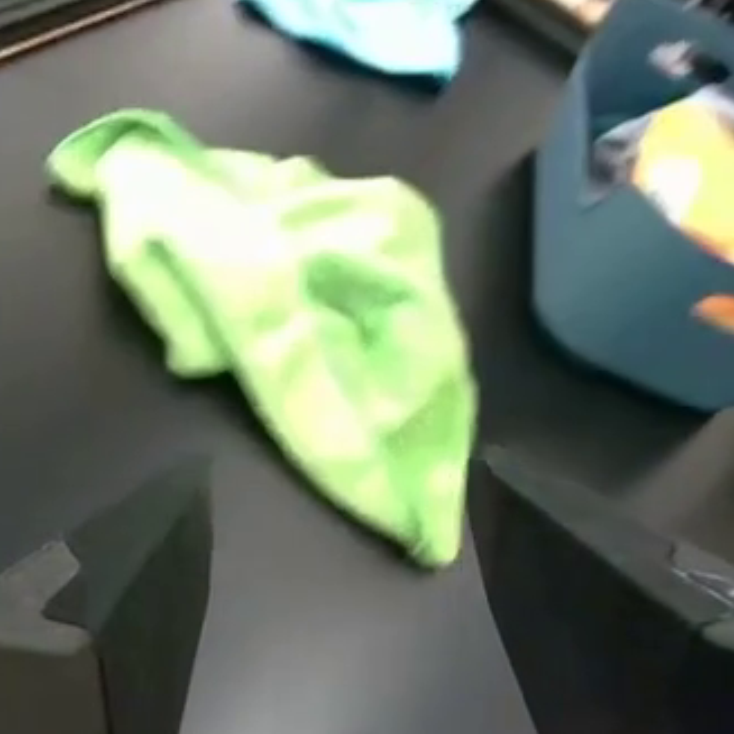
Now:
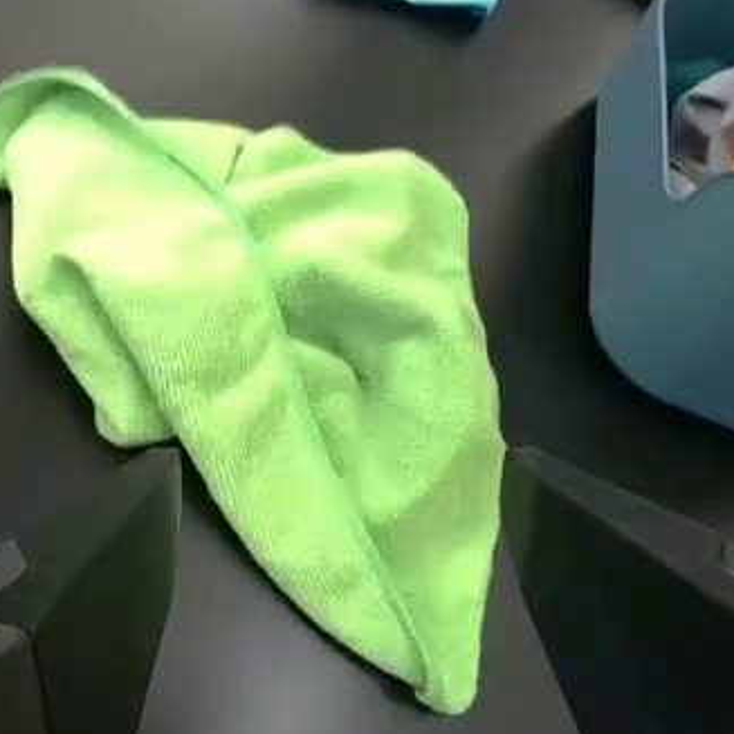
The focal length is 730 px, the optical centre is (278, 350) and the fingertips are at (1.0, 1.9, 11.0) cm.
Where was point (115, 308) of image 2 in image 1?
[191, 272]
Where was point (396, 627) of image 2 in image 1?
[396, 501]
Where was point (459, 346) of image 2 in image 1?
[437, 311]
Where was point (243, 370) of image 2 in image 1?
[282, 320]
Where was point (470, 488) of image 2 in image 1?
[448, 413]
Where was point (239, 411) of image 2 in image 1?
[279, 348]
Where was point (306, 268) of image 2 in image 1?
[324, 253]
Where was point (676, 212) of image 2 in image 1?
[586, 215]
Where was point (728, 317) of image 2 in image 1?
[629, 291]
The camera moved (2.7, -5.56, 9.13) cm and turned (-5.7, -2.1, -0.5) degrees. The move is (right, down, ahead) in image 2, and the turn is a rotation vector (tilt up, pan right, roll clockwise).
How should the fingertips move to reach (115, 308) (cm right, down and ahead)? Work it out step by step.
In image 1: (191, 272)
Lens distortion: small
With the camera's turn undone = (191, 272) rotated by (5.7, 2.1, 0.5) degrees = (218, 197)
Shift in y = 197 - 308 = -111 px
Pixels from centre = 197 - 350 = -153 px
Depth = (focal length * move down - pixels from centre * move ahead) / shift = (730 * (-5.56) - (-153) * 9.13) / (-111) = (-4058.8 - (-1396.89)) / (-111) = -2661.91 / (-111) = 24.0 cm
Right of the camera = (x - centre x) * depth / focal length = (115 - 278) * 24.0 / 730 = -5.4 cm
Down from the camera = (y - centre y) * depth / focal length = (308 - 350) * 24.0 / 730 = -1.4 cm
Offset = (right, down, depth) - fingertips = (-5.4, -1.4, 24.0) - (1.0, 1.9, 11.0) = (-6.4, -3.3, 13.0) cm
Is that point where the fingertips would close? no
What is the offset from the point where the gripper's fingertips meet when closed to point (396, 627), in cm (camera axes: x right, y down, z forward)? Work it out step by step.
In image 1: (396, 501)
Lens distortion: small
With the camera's turn undone = (396, 501) rotated by (5.7, 2.1, 0.5) degrees = (421, 428)
Shift in y = 428 - 627 = -199 px
Pixels from centre = 428 - 350 = 78 px
Depth = (focal length * move down - pixels from centre * move ahead) / shift = (730 * (-5.56) - 78 * 9.13) / (-199) = (-4058.8 - 712.14) / (-199) = -4770.94 / (-199) = 24.0 cm
Right of the camera = (x - centre x) * depth / focal length = (396 - 278) * 24.0 / 730 = 3.9 cm
Down from the camera = (y - centre y) * depth / focal length = (627 - 350) * 24.0 / 730 = 9.1 cm
Offset = (right, down, depth) - fingertips = (3.9, 9.1, 24.0) - (1.0, 1.9, 11.0) = (2.9, 7.2, 13.0) cm
Is that point where the fingertips would close? no
